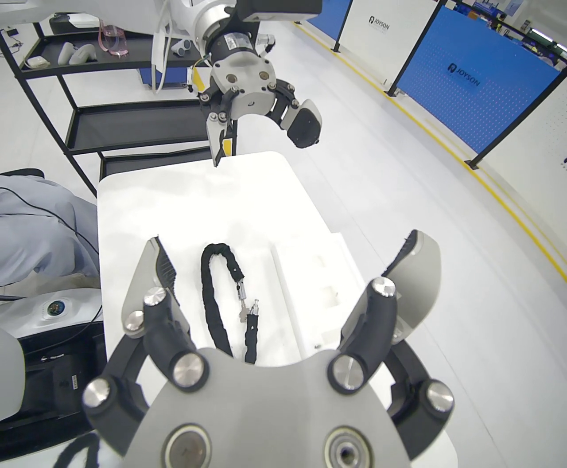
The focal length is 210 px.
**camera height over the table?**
20.4 in

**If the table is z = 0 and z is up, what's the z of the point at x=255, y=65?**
16.0 in

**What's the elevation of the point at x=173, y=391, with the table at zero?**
17.6 in

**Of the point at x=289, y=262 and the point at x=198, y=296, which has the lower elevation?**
the point at x=198, y=296

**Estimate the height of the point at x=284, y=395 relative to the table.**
17.8 in

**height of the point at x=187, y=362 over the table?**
17.6 in

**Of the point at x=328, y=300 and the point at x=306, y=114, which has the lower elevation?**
the point at x=328, y=300

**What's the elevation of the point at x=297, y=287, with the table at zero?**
1.4 in

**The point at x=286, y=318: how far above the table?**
0.0 in

